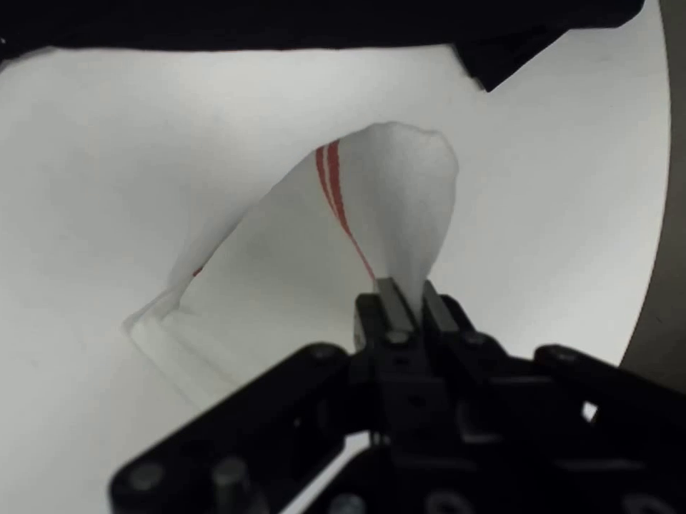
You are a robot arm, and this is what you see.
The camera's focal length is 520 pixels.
Prompt: Guess how far the spot at x=176, y=308 is from the lens. Answer in millimetres.
Response: 410 millimetres

Prompt: how far away is the spot at x=160, y=382 from the camera in this shot
Answer in millimetres.
Response: 427 millimetres

Prompt: depth from camera for the spot at x=366, y=143
Answer in millimetres.
Response: 195 millimetres

